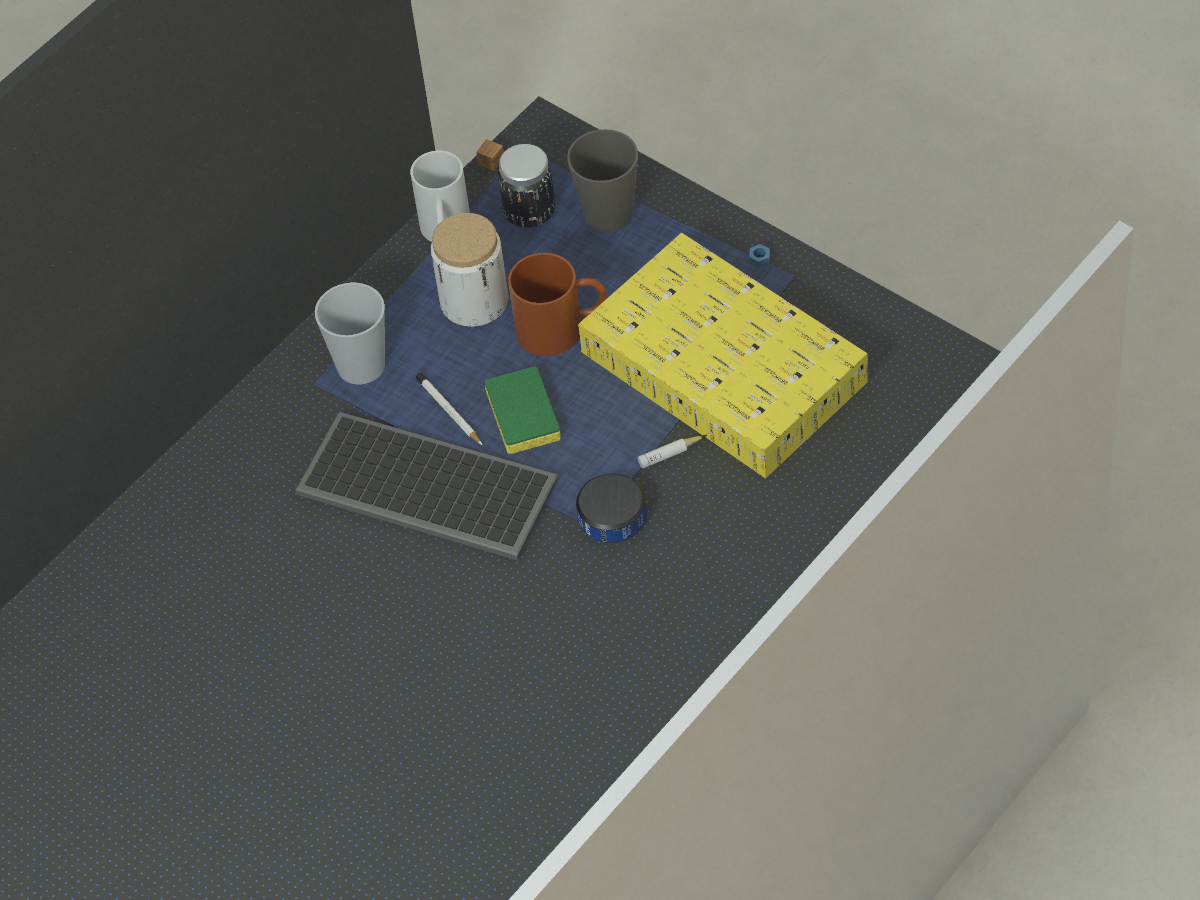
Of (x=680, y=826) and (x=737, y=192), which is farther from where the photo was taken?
(x=737, y=192)

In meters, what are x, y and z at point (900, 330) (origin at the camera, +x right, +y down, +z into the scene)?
(0.383, -0.152, 4.157)

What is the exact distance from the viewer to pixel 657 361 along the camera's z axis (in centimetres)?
407.6

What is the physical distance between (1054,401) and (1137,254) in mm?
1315

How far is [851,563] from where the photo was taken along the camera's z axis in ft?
11.741

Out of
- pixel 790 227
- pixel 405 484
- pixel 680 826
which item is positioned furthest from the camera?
pixel 790 227

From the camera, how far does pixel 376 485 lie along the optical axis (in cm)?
404.5

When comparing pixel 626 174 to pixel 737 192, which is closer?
pixel 626 174

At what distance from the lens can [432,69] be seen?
17.911 ft

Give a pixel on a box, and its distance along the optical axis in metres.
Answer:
[724, 354], 4.075 metres

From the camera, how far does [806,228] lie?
204.50 inches

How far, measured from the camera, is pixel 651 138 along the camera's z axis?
5.332m

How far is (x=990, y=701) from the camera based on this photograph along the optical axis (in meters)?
4.234

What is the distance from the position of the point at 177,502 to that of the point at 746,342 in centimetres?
73.9

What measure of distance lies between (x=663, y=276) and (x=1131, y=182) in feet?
4.310

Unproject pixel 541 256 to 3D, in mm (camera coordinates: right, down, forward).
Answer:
(-74, -246, 4139)

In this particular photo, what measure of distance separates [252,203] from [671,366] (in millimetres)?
717

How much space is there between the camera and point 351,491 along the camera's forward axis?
4042 mm

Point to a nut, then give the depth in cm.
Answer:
(759,251), 424.0 cm
